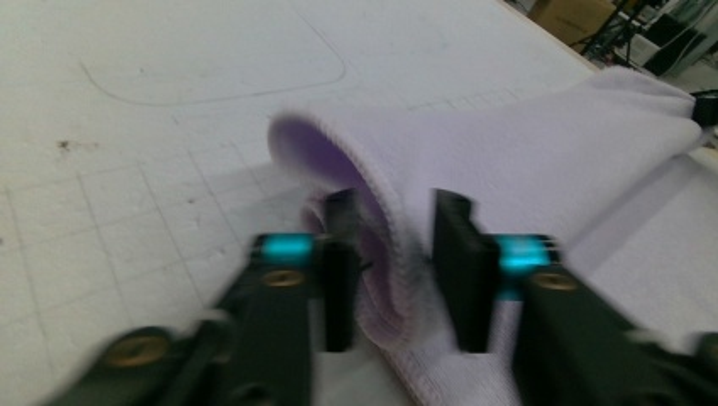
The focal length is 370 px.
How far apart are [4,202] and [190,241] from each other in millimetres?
58

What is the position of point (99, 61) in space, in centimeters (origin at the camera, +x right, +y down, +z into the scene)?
(-12.4, -6.8, 17.4)

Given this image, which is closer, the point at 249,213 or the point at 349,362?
the point at 349,362

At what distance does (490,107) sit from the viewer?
10.72 inches

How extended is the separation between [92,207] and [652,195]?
1.092ft

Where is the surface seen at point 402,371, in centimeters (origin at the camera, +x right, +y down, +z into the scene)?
(1.4, 5.5, 11.9)

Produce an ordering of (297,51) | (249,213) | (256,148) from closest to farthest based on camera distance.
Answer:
(249,213), (256,148), (297,51)

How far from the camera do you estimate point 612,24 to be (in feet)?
7.762

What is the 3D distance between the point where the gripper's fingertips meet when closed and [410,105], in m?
0.145

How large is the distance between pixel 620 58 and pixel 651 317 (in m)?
3.078

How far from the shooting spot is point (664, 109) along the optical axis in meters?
0.302

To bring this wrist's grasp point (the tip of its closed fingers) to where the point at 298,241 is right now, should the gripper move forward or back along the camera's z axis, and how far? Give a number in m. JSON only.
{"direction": "back", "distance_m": 0.035}

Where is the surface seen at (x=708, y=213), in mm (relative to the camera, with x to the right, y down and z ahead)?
(260, 8, 272)

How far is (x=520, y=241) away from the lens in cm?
7.8

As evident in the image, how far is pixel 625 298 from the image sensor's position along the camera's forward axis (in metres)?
0.186

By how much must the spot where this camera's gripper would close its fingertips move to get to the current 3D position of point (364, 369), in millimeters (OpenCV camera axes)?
(-8, 48, 9)

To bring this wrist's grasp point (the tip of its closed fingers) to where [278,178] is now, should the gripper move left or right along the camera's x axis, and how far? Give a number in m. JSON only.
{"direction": "left", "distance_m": 0.045}

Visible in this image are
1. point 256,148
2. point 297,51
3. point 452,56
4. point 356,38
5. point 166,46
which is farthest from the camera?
point 452,56

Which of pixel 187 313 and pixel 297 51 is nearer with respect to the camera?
pixel 187 313

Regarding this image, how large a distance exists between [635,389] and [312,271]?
0.053 meters

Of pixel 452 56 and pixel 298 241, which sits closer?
pixel 298 241

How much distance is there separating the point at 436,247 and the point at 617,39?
124.04 inches

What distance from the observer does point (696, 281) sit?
0.214 meters

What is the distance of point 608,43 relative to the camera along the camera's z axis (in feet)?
8.107

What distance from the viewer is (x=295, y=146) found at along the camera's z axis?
0.131m

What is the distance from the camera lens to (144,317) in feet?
0.364

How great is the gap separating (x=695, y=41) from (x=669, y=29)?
0.178 m
